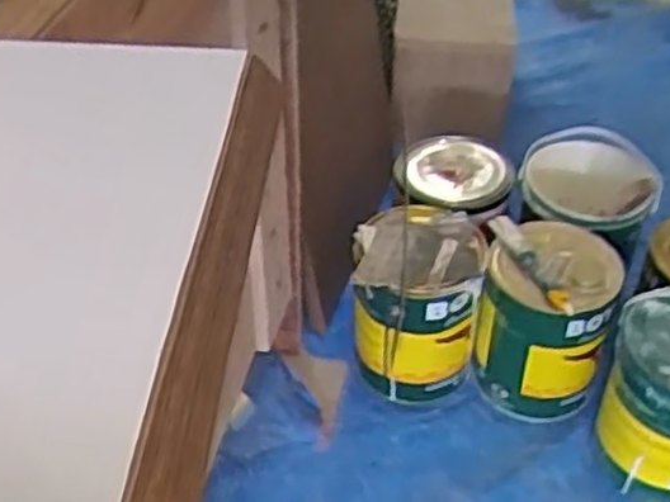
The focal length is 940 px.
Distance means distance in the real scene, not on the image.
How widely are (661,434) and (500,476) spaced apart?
0.659 ft

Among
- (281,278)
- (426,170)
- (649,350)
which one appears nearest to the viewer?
(649,350)

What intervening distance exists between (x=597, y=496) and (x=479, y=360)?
215 mm

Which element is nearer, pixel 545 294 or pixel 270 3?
pixel 270 3

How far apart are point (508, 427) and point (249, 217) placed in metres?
0.946

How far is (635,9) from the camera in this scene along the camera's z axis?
6.585ft

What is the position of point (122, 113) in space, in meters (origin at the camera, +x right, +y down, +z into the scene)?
(-0.100, -0.065, 0.441)

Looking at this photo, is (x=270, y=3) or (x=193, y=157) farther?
(x=270, y=3)

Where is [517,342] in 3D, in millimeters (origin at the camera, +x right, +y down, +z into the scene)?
(225, 114, 1163)

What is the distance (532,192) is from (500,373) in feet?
0.816

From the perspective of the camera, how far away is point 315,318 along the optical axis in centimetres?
132.0

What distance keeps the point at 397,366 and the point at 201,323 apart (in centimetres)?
90.1

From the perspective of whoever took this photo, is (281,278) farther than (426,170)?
No

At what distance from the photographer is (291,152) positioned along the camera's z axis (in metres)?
1.086

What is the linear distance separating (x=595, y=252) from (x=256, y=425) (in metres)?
0.471

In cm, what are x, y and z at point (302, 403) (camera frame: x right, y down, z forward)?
(-4.3, 20.1, 123.4)

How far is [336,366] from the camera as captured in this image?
1289 mm

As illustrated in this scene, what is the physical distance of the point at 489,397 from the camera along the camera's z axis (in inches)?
47.81

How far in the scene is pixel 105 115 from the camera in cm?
44.2

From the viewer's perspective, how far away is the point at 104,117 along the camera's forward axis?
44.3cm

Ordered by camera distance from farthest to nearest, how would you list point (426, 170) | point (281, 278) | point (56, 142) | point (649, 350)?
point (426, 170) > point (281, 278) > point (649, 350) > point (56, 142)

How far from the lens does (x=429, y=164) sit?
1286 mm

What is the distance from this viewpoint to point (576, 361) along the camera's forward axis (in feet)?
3.757
